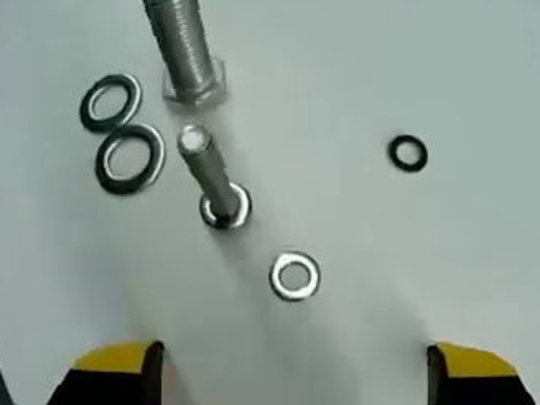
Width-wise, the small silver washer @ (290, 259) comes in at 2 centimetres.
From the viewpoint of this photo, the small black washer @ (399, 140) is 15 centimetres away.
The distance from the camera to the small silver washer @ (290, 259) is 14 centimetres.
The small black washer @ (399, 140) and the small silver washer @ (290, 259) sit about 7 centimetres from each other.
